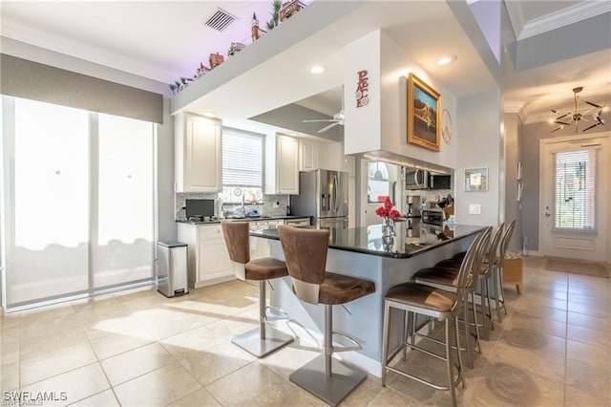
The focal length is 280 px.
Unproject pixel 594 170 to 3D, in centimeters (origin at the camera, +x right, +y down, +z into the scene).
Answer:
(544, -62, 528)

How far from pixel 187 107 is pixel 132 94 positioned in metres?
0.74

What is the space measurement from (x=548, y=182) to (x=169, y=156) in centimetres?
721

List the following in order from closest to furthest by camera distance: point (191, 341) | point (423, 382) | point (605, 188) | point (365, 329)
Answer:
point (423, 382) < point (365, 329) < point (191, 341) < point (605, 188)

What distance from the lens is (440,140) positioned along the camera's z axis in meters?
3.12

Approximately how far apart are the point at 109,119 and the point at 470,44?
425 cm

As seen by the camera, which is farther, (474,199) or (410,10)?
(474,199)

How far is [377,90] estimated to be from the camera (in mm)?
2176

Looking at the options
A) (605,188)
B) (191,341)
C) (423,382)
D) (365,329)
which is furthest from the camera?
(605,188)

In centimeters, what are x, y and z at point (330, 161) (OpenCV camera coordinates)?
(57, -94, 632)

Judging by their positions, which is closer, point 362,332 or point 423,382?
point 423,382

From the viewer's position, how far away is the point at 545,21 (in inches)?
134

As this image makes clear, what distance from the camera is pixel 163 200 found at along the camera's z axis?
13.6ft

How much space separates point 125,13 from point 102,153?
1732mm

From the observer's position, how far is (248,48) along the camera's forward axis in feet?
9.00

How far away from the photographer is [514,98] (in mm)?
4578

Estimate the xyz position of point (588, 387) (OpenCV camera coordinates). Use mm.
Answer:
(1835, 1192, 1817)

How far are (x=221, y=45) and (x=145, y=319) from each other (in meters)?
3.31

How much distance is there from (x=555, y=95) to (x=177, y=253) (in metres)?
6.23

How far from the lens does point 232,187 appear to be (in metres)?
4.97

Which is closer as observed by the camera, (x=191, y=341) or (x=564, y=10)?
(x=191, y=341)

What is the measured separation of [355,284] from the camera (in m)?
1.85

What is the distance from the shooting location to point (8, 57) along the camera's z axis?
2.96m
